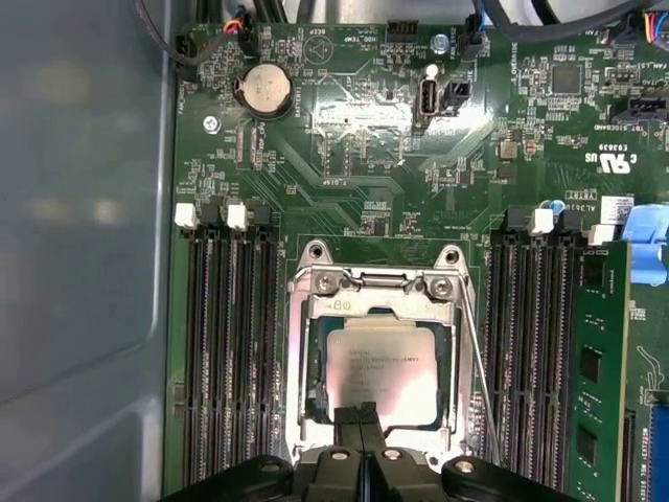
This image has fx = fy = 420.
Query: Could you work out the distance between the coin battery @ [263, 88] and the cpu cover @ [310, 357], in centimetres? A rough figure will do.
Result: Roughly 11 centimeters.
Query: For this image, determine the depth of the spot at pixel [504, 263]. Use centimetres. A rough figure will do.
Result: Estimated at 17 centimeters.
Query: Is the coin battery @ [263, 88] nearer to the point the photo was taken from than the green module @ [601, 366]?
Result: no
Query: What's the distance between the spot at pixel [447, 421] and the green module @ [601, 366], in centimetres? A rough figure will do.
Result: It comes to 6 centimeters.
Query: If you stretched a string from the spot at pixel [504, 263] straight to the spot at pixel [587, 270], how long would it be, in centimetres? A rough figure will do.
Result: Somewhere around 3 centimeters.
